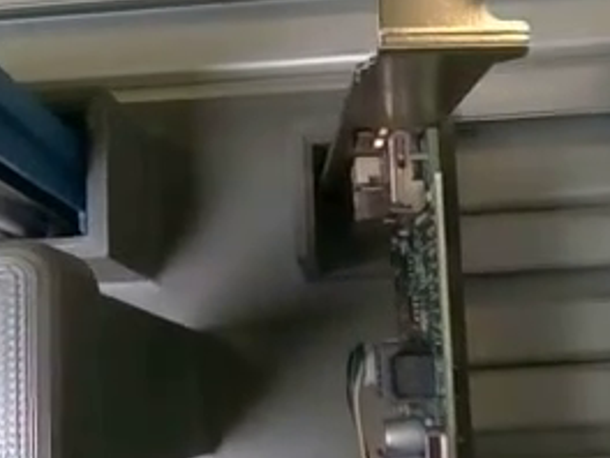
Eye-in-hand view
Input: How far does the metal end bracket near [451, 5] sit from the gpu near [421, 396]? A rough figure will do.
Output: 7 cm.
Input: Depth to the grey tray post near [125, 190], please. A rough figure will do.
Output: 21 cm.
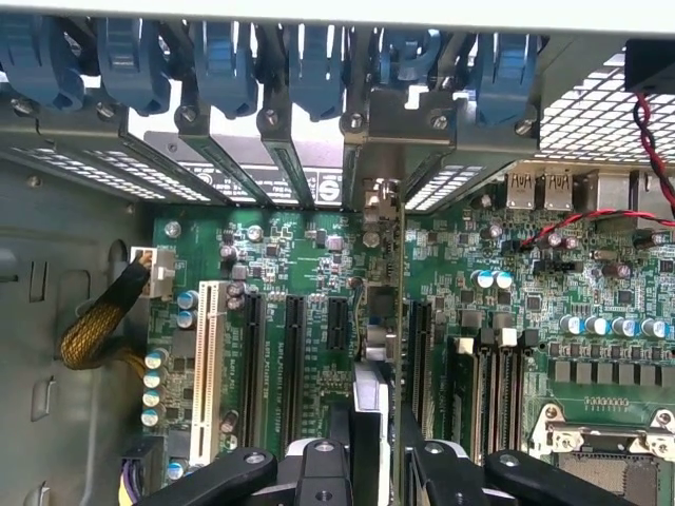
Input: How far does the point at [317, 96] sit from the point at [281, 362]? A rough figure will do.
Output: 15 cm.
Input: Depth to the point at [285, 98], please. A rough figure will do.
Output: 10 cm.
